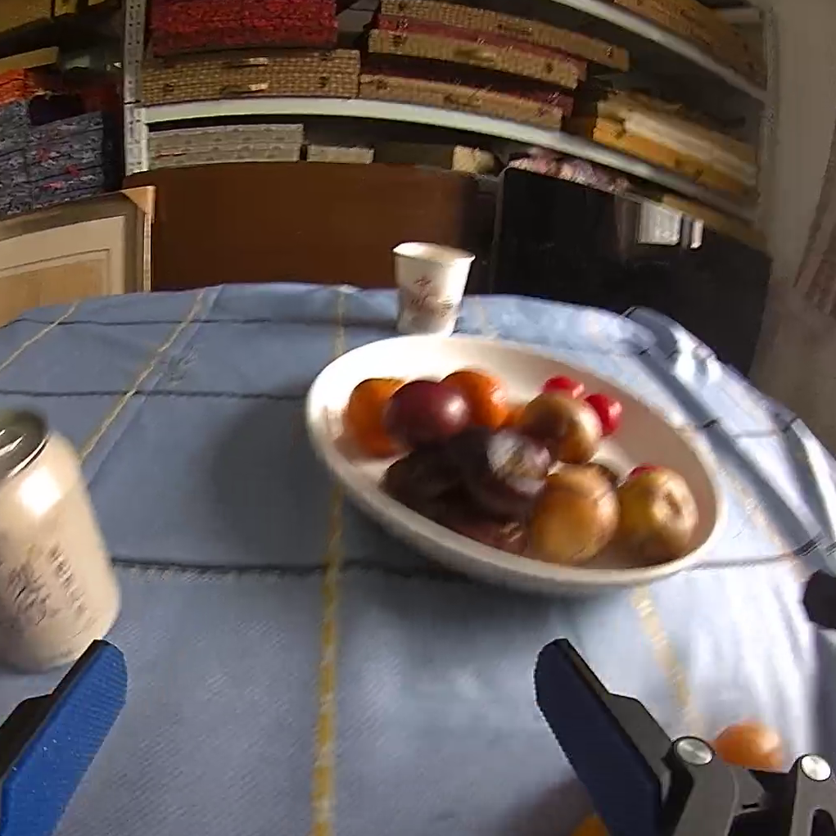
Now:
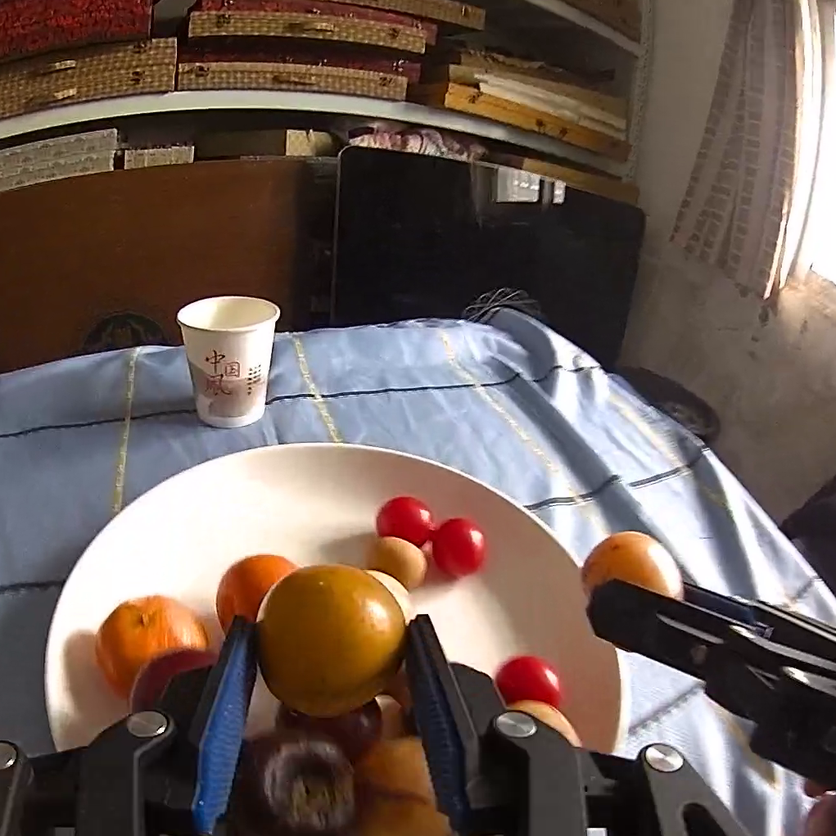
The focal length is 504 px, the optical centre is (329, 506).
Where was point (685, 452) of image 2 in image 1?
[780, 422]
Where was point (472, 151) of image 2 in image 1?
[618, 184]
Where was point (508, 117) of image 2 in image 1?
[650, 155]
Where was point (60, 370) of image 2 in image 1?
[277, 289]
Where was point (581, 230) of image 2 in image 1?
[716, 274]
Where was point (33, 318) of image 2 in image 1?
[213, 281]
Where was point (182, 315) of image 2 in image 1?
[398, 249]
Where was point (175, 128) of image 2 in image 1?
[355, 131]
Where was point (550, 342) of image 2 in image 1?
[674, 335]
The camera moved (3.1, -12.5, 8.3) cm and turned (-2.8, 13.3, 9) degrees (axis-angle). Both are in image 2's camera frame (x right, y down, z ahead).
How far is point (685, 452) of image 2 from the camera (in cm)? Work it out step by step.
Match in image 1: (780, 422)
Lens distortion: too large to triangulate
Estimated depth ≈ 38.0 cm
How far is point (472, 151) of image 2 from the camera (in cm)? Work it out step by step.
Match in image 1: (618, 184)
Lens distortion: too large to triangulate
Estimated depth ≈ 109.2 cm
